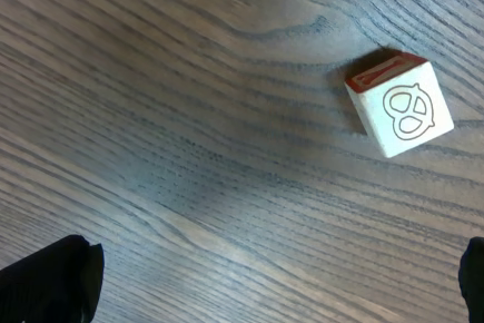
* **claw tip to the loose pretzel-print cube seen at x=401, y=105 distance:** 8 cm
